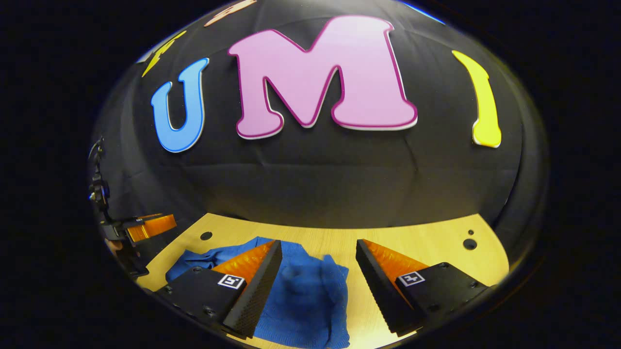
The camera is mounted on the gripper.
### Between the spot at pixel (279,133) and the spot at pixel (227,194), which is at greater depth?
the spot at pixel (227,194)

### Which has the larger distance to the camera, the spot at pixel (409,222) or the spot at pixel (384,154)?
the spot at pixel (409,222)

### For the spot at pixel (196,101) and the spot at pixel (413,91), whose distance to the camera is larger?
the spot at pixel (196,101)

